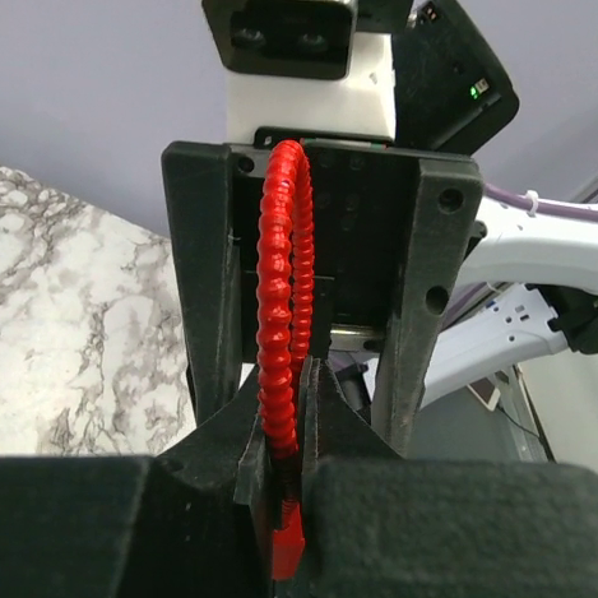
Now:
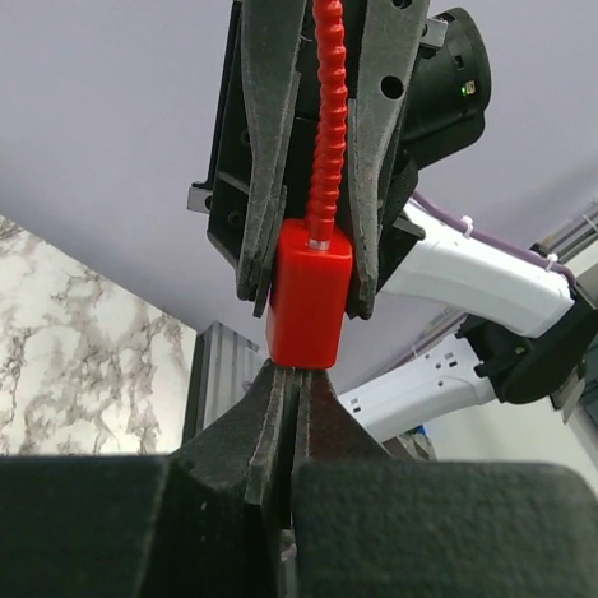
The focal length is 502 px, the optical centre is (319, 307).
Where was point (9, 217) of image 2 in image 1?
[73, 194]
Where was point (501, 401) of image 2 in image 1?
[574, 351]
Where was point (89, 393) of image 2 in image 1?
[167, 357]
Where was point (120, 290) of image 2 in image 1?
hidden
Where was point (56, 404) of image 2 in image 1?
[139, 372]
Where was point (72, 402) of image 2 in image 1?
[152, 368]
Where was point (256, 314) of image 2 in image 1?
moved
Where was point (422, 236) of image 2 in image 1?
moved
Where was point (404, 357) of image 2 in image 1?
[476, 286]
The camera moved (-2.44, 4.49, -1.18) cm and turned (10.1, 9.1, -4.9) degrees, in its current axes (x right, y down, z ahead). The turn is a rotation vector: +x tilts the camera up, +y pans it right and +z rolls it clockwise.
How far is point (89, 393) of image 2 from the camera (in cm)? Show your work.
In image 1: (167, 357)
Lens distortion: small
With the camera's turn undone = (167, 357) rotated by (-10.1, -9.1, 4.9) degrees = (60, 437)
Parallax in y = 437 − 393 = 44 px
Pixels from centre = 437 − 307 = 130 px
Depth = (focal length × move down − pixels from centre × move ahead) / parallax = (502 × 4.49 − 130 × (-1.18)) / 44 = (2253.98 − (-153.4)) / 44 = 2407.38 / 44 = 54.7 cm
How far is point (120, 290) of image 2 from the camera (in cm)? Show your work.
In image 1: hidden, so can't triangulate
Depth by eye ≈ 69.6 cm
